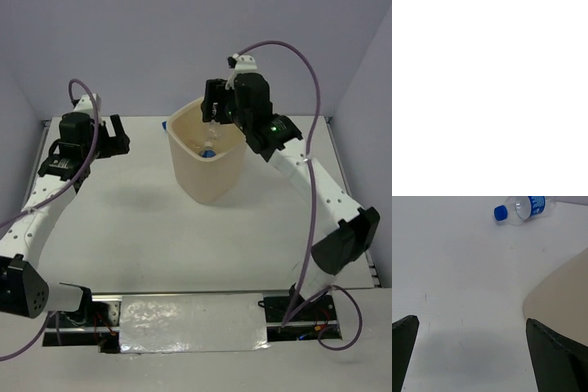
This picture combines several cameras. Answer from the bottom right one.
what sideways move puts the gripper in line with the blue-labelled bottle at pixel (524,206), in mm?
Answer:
right by 106
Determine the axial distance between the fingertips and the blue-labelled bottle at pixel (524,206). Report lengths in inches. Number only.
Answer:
14.2
